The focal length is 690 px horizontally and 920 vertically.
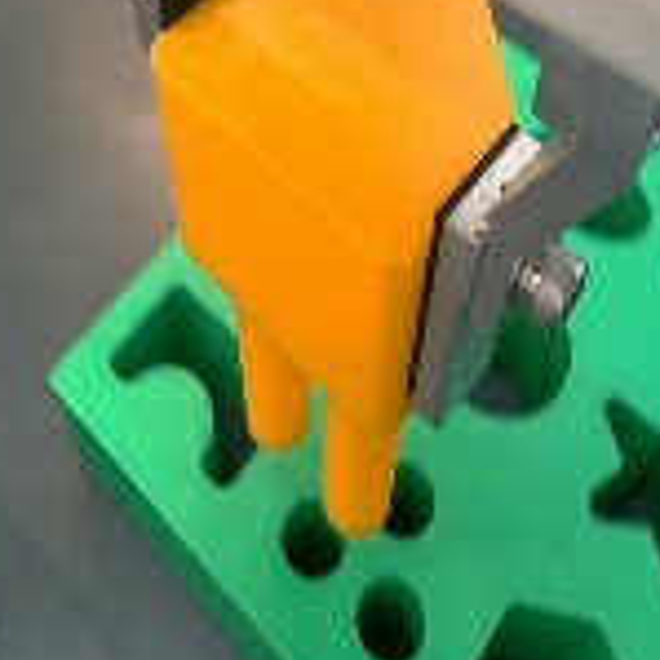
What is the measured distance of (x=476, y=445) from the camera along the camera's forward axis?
0.24 m

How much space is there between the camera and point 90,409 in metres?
0.24

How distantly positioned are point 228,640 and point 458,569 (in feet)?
0.30

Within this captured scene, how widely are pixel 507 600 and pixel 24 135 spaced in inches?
11.68

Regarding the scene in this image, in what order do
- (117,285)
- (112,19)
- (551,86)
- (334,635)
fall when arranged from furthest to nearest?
(112,19) → (117,285) → (334,635) → (551,86)

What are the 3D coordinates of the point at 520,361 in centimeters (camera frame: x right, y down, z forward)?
(7.9, 1.0, 29.5)

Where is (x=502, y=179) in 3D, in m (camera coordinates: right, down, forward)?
(0.027, -0.018, 0.113)

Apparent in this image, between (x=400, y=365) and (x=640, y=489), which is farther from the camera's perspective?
(x=640, y=489)

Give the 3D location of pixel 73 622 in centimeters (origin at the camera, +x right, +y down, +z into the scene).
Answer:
(-9.8, 8.4, 25.2)

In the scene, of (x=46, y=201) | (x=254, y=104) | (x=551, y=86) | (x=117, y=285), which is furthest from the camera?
(x=46, y=201)

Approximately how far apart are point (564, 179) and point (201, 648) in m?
0.20

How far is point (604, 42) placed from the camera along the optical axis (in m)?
0.08

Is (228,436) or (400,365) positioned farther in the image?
(228,436)

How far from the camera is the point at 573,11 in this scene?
77 millimetres

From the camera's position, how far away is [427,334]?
120mm

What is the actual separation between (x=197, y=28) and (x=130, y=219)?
0.718 feet

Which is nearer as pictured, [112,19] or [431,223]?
[431,223]

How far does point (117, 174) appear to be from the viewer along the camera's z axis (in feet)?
1.15

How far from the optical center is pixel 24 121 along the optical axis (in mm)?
365

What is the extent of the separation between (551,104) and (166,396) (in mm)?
171

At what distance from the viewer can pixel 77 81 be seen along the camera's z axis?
0.38 metres

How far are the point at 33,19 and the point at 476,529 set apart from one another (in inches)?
13.26

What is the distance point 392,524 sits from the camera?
0.856 ft
